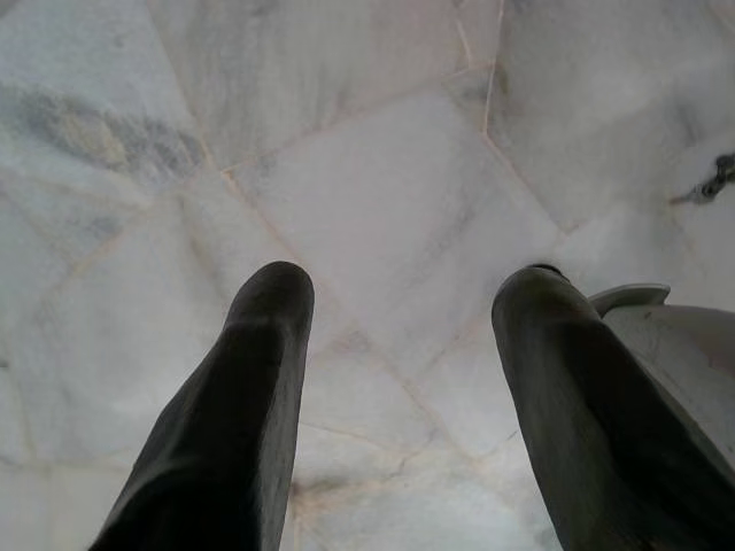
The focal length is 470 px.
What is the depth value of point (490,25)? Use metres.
It's roughly 0.606m from the lens.
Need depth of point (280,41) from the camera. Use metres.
Roughly 0.621m.
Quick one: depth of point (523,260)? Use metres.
It's roughly 0.624m from the lens.
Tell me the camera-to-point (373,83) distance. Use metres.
Approximately 0.618m.
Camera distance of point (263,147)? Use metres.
Roughly 0.632m.
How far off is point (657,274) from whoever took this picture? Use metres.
Estimated at 0.617m.
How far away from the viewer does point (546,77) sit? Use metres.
It's about 0.607m away.
